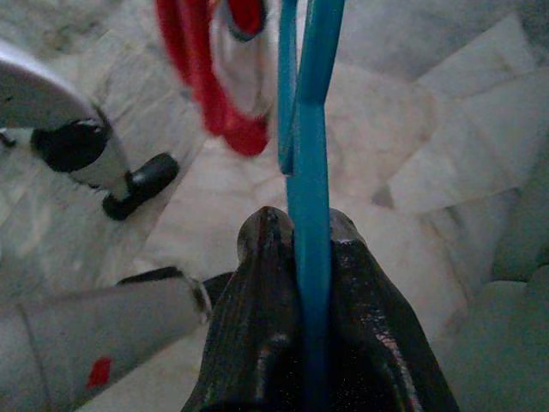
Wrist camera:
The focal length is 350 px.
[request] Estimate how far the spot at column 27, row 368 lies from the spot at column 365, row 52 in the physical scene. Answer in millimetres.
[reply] Best guess: 799 mm.
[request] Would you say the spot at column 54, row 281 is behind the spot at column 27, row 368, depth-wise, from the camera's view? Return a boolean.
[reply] true
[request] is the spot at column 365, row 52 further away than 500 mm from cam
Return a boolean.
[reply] true
